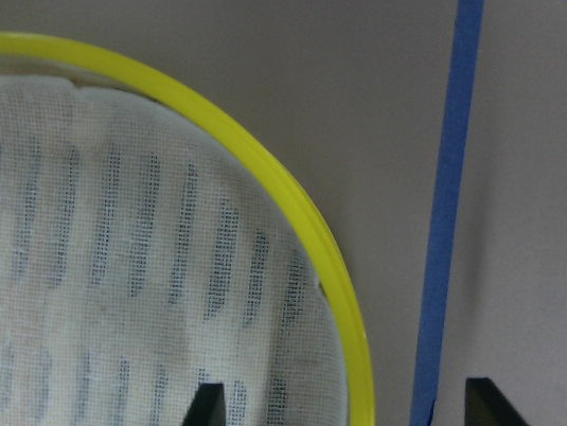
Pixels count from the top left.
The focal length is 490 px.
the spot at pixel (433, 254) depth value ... 190 mm
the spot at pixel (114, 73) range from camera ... 160 mm
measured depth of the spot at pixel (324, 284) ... 155 mm
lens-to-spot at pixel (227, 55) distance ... 192 mm
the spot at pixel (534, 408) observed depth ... 189 mm
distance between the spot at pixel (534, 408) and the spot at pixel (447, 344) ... 44 mm
